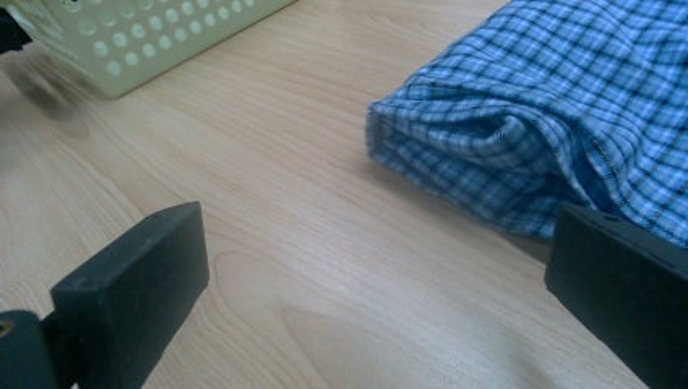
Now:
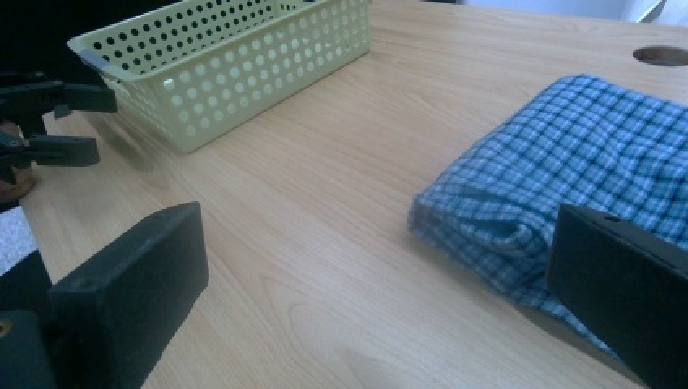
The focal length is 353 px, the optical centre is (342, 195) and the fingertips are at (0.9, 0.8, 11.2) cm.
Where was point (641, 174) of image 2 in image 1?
[663, 62]
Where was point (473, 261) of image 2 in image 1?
[448, 184]
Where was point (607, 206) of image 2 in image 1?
[620, 105]
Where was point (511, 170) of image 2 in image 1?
[496, 65]
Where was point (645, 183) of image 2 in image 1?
[668, 73]
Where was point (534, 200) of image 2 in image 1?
[526, 92]
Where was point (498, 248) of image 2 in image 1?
[480, 155]
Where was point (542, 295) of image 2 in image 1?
[540, 218]
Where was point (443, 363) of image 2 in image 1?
[410, 314]
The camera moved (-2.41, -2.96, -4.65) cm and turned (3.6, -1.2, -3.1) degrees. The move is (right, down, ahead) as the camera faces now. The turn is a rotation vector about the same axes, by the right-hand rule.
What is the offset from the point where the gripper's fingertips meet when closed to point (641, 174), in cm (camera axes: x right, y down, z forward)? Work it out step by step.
In image 1: (663, 62)
Lens distortion: small
Without the rotation = (663, 62) rotated by (-3.6, 1.2, 3.1) degrees = (676, 102)
Shift in y = 102 - 174 = -72 px
Pixels from centre = 102 - 195 = -93 px
Depth = (focal length * move down - pixels from centre * move ahead) / shift = (353 * (-2.96) - (-93) * (-4.65)) / (-72) = (-1044.88 - 432.45) / (-72) = -1477.33 / (-72) = 20.5 cm
Right of the camera ≈ 17.6 cm
Down from the camera ≈ -1.2 cm
From the fingertips = (right, down, depth) - fingertips = (17.6, -1.2, 20.5) - (0.9, 0.8, 11.2) = (16.7, -2.0, 9.3) cm
Between the fingers? no
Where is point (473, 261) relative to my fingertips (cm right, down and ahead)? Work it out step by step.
In image 1: (448, 184)
Lens distortion: small
Without the rotation = (448, 184) rotated by (-3.6, 1.2, 3.1) degrees = (456, 212)
Shift in y = 212 - 261 = -49 px
Pixels from centre = 212 - 195 = 17 px
Depth = (focal length * move down - pixels from centre * move ahead) / shift = (353 * (-2.96) - 17 * (-4.65)) / (-49) = (-1044.88 - (-79.05)) / (-49) = -965.83 / (-49) = 19.7 cm
Right of the camera = (x - centre x) * depth / focal length = (473 - 342) * 19.7 / 353 = 7.3 cm
Down from the camera = (y - centre y) * depth / focal length = (261 - 195) * 19.7 / 353 = 3.7 cm
From the fingertips = (right, down, depth) - fingertips = (7.3, 3.7, 19.7) - (0.9, 0.8, 11.2) = (6.4, 2.9, 8.5) cm
Between the fingers? no
